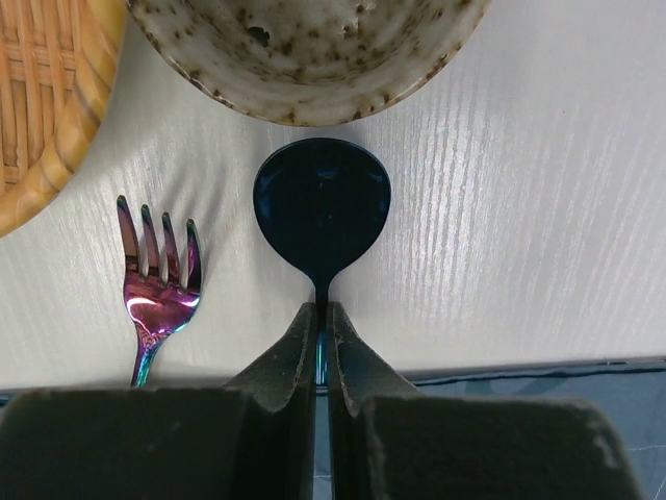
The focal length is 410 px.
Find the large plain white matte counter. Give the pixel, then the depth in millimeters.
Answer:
[500, 208], 133 millimeters

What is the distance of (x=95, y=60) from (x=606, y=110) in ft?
0.453

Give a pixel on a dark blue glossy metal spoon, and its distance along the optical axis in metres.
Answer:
[322,203], 0.124 metres

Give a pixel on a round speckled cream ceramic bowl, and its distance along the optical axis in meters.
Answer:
[312,52], 0.107 meters

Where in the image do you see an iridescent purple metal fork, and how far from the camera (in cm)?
[160, 300], 14.4 cm

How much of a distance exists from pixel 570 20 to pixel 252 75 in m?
0.088

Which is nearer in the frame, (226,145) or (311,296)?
(226,145)

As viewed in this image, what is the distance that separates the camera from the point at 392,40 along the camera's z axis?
0.101 m

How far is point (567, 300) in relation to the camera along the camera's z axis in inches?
5.87

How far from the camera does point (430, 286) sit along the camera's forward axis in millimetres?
145

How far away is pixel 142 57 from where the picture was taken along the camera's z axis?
111mm

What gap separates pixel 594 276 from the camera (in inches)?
5.70

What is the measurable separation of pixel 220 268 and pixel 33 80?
0.072m

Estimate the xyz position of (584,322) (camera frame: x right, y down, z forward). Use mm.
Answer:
(96, 26, 153)

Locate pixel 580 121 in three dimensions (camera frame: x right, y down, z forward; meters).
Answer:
(0.074, -0.039, 0.120)

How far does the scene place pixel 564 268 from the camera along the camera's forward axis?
0.469 ft

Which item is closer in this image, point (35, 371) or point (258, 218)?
point (258, 218)

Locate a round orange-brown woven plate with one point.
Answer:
(42, 94)

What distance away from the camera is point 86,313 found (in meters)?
0.148

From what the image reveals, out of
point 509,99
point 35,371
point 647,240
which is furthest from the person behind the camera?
point 35,371

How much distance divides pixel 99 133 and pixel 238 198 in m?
0.045

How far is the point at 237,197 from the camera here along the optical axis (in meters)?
0.130
